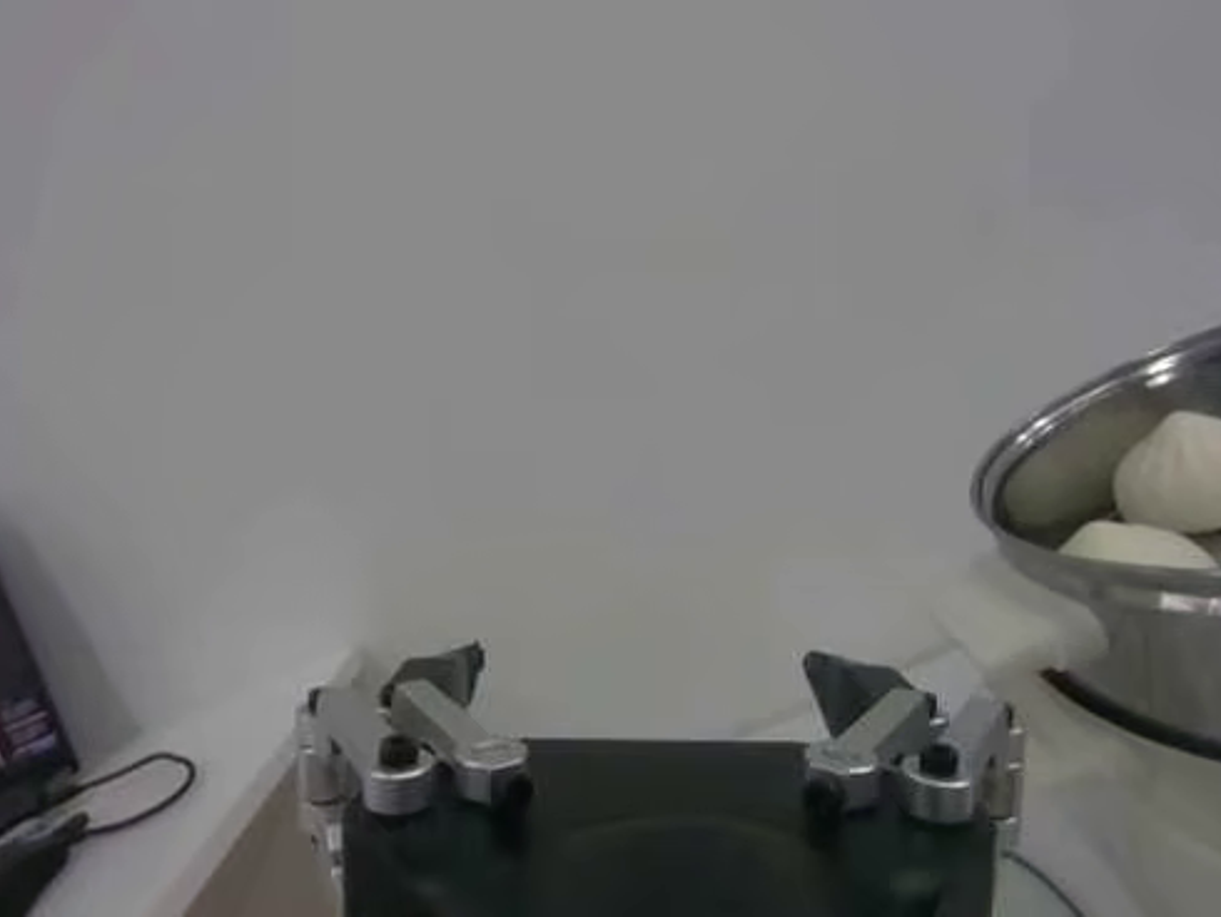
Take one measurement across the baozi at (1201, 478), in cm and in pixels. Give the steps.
Real size ≈ 6.2 cm
Edges: (1201, 414), (1201, 532)
Size in the image = 532 - 414 = 118 px
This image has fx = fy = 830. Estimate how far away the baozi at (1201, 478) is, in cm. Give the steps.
Depth = focal length * real size / size in the image = 830 * 6.2 / 118 = 43.6 cm
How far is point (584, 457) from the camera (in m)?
0.68
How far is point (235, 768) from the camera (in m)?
0.55
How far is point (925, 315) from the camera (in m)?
0.64
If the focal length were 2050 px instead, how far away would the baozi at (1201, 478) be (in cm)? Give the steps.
Depth = focal length * real size / size in the image = 2050 * 6.2 / 118 = 107.7 cm
